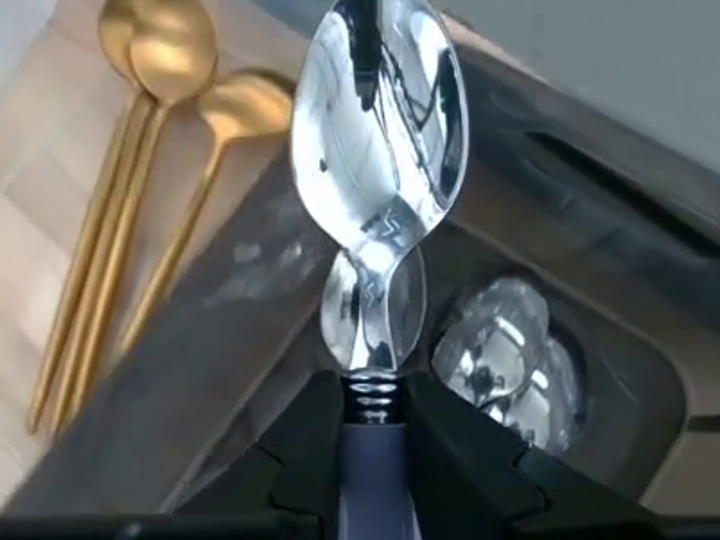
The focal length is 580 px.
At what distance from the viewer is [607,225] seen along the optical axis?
20.8 centimetres

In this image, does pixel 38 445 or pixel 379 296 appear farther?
pixel 38 445

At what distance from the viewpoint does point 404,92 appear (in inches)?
4.03

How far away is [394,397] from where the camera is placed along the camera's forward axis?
0.101 m

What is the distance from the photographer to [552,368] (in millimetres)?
191

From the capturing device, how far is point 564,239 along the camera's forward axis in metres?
0.210

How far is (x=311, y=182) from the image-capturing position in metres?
0.104

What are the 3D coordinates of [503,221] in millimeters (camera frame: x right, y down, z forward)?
(51, -17, 213)

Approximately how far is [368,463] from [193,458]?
0.412 feet

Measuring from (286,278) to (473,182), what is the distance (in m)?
0.077

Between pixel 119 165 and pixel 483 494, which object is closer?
pixel 483 494

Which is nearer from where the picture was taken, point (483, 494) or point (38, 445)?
point (483, 494)

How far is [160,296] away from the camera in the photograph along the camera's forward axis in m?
0.219

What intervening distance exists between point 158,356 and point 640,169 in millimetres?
167

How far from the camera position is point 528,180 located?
0.212 metres

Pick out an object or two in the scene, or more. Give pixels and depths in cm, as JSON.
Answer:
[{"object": "silver spoon", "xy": [383, 113], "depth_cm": 10.2}]

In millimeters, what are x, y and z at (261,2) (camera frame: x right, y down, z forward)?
(-40, -106, 234)

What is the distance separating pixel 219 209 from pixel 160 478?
0.103 metres
